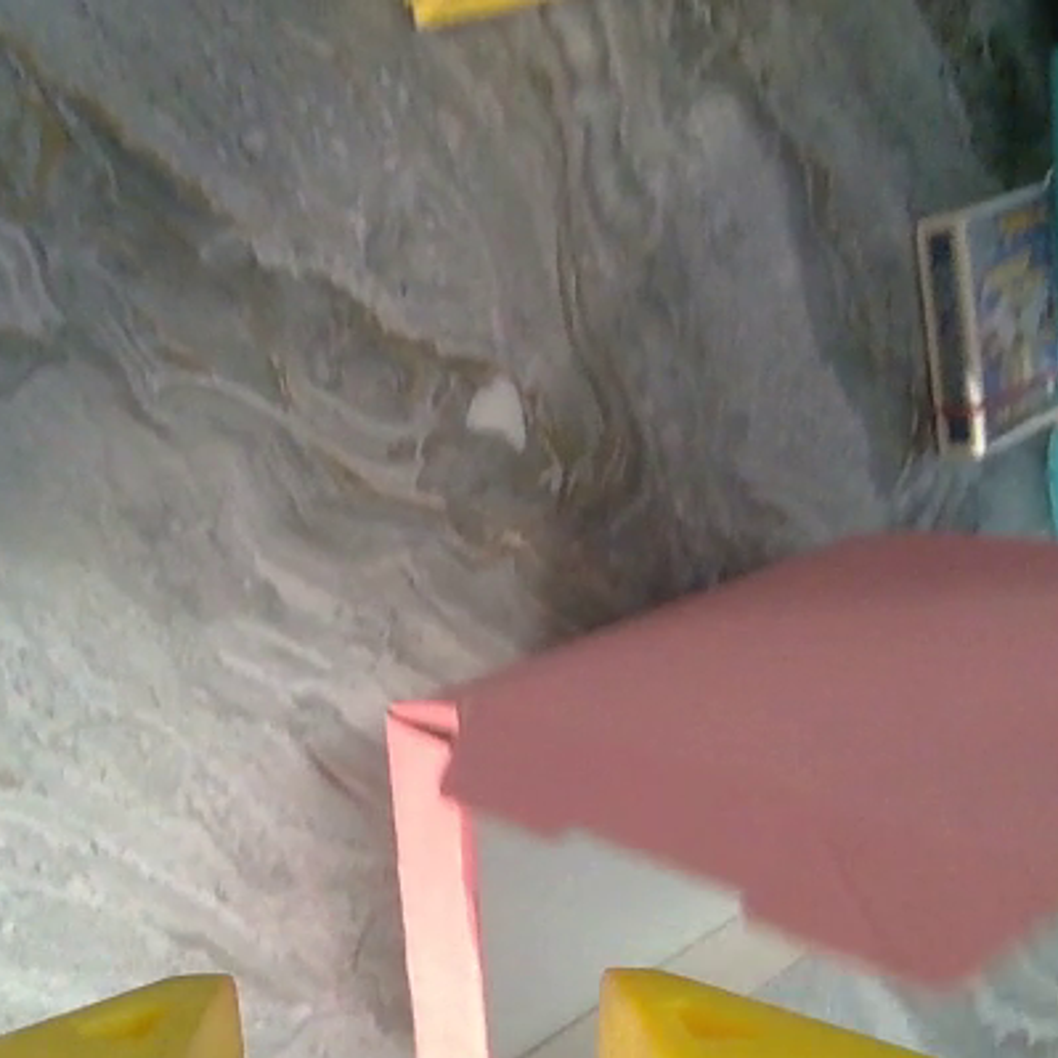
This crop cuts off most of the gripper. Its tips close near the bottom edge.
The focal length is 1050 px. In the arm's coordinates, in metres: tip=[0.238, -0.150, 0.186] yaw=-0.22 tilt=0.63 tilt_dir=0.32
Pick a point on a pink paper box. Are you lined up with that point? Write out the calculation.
Pink paper box: pixel (884, 749)
Going straight down, the gripper lands at: (14, 702)
Offset right in the image: about 0.119 m
Offset up in the image: about 0.003 m
Image right, in the arm's axes = (cos(yaw), sin(yaw)) = (cos(-0.22), sin(-0.22)) = (0.976, -0.218)
Image up, in the arm's axes = (-sin(yaw), cos(yaw)) = (0.218, 0.976)
Move = offset right * image right + offset up * image up = 0.119 * (0.976, -0.218) + 0.003 * (0.218, 0.976) = (0.117, -0.023) m
New position = tip + move = (0.238, -0.150) + (0.117, -0.023) = (0.355, -0.173) m
Distance to move = sqrt(0.117^2 + (-0.023)^2) = 0.119 m
Lined up (within 0.02 m)? 0.119 >= 0.02, so no
